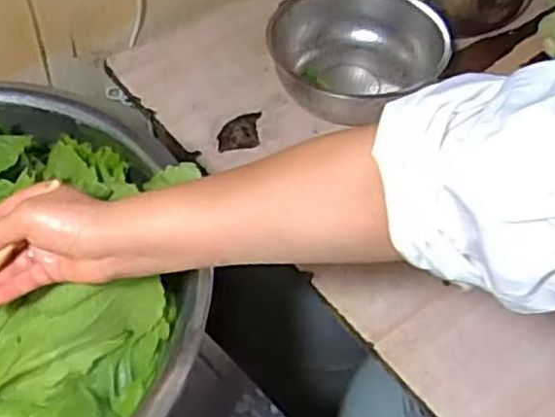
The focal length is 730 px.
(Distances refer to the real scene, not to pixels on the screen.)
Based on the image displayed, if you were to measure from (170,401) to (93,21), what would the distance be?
0.630 m

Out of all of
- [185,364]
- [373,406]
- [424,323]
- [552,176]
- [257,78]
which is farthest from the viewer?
[257,78]

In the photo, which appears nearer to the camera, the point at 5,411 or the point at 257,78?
the point at 5,411

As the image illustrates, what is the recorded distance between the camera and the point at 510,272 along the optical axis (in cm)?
35.4

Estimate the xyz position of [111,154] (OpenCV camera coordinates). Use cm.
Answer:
(-15.6, -5.1, 67.1)

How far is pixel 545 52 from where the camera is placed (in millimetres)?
1023

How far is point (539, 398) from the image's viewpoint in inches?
26.75

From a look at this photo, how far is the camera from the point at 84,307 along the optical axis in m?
0.553

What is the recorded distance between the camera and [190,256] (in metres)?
0.470

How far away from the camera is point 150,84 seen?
36.74 inches

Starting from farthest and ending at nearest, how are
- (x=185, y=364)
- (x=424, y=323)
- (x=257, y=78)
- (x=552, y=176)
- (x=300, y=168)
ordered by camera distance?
(x=257, y=78), (x=424, y=323), (x=185, y=364), (x=300, y=168), (x=552, y=176)

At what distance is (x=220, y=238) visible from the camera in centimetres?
45.5

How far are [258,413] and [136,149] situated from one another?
0.934ft

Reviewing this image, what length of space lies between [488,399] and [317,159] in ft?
1.180

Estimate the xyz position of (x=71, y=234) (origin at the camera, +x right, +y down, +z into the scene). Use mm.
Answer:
(-135, 17, 468)

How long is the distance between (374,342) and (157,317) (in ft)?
0.849

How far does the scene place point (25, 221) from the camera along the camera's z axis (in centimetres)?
46.7

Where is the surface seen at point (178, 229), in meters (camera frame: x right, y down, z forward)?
(-0.063, 0.014, 0.458)

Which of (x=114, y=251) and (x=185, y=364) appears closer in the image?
(x=114, y=251)

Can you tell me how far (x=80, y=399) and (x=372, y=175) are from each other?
0.302 m

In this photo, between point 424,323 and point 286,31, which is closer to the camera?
point 424,323

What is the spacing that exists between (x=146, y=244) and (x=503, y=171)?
0.762 feet

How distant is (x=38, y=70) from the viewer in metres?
0.934
